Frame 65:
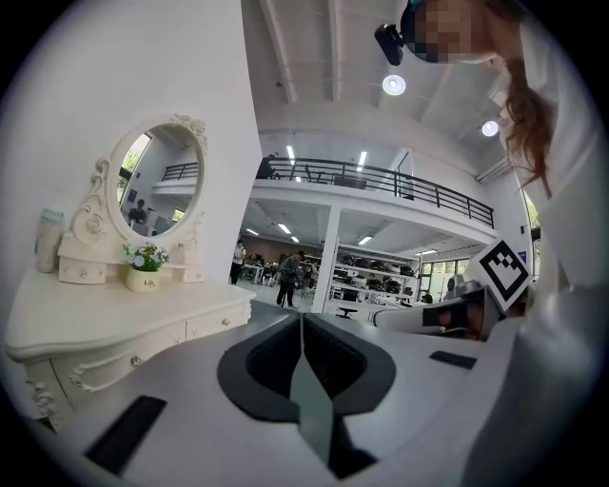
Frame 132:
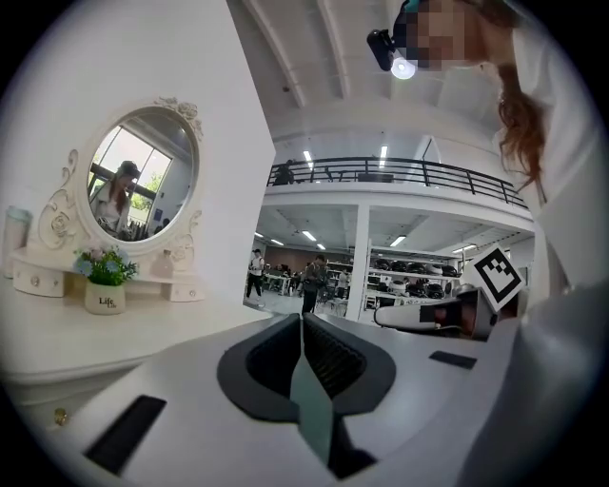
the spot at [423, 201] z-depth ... 221cm
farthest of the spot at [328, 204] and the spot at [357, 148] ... the spot at [357, 148]
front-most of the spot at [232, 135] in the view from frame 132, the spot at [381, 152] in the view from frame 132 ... the spot at [232, 135] in the view from frame 132
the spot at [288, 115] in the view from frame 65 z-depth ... 344cm
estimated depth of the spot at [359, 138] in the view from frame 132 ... 358cm
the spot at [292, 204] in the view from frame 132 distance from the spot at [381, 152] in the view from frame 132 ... 347cm
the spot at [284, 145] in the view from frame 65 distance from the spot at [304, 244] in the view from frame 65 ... 373cm
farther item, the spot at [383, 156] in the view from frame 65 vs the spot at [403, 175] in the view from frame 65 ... the spot at [383, 156] in the view from frame 65
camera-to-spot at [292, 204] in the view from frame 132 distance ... 317cm
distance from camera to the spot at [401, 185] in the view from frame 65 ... 305cm
